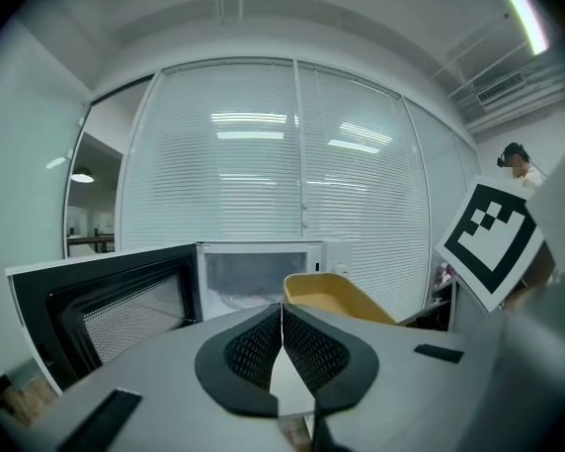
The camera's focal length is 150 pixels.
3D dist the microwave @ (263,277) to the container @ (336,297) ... 47.4 cm
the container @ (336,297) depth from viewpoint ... 21.0 cm
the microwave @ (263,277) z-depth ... 63.6 cm
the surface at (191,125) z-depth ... 72.9 cm
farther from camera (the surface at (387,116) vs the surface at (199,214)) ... the surface at (387,116)
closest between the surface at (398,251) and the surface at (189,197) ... the surface at (189,197)
